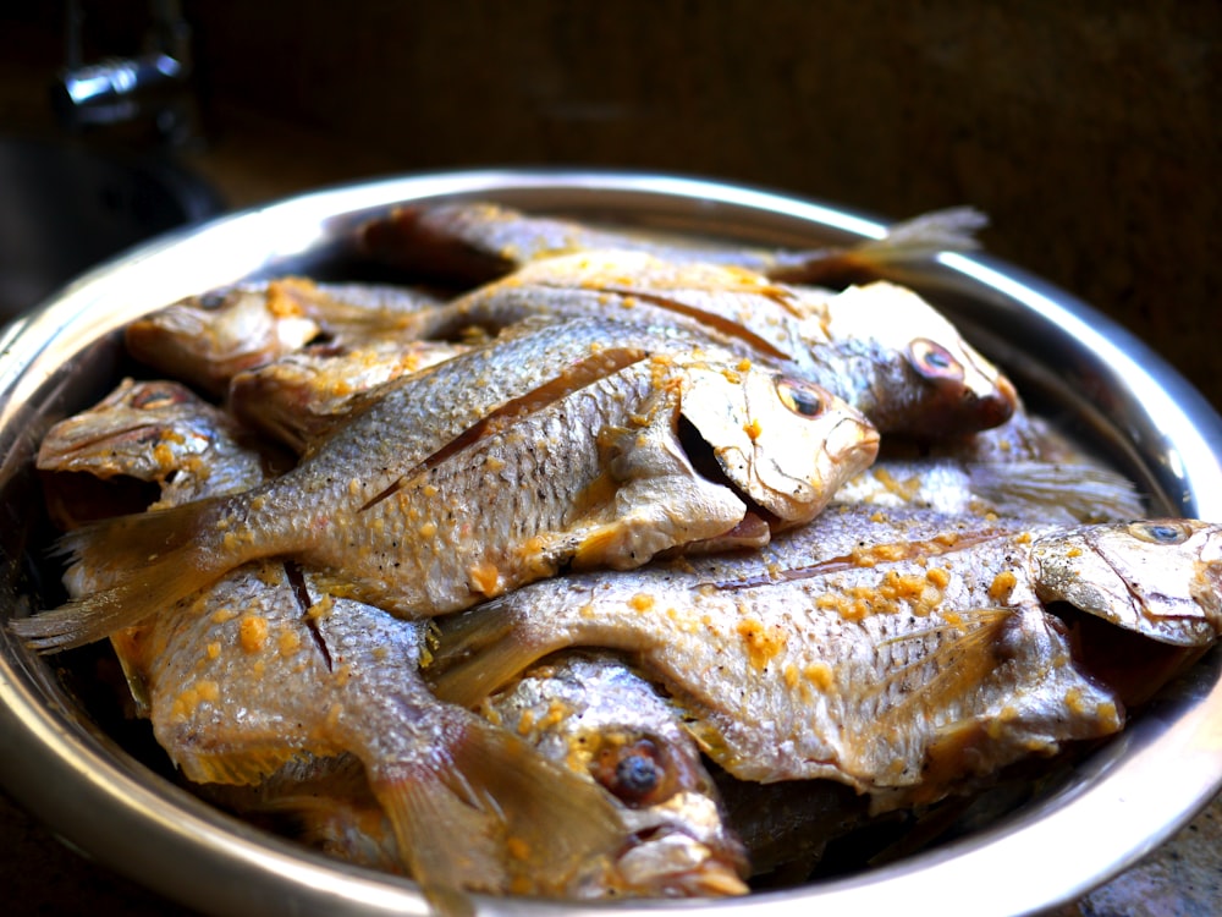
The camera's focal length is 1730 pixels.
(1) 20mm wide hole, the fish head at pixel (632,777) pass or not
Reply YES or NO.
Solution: NO.
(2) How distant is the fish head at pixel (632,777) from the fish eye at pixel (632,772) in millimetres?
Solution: 1
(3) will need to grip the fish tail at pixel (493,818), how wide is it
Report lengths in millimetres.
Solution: 44
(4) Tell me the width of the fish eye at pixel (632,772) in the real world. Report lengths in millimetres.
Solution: 15
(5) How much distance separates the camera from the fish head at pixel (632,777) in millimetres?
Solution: 321
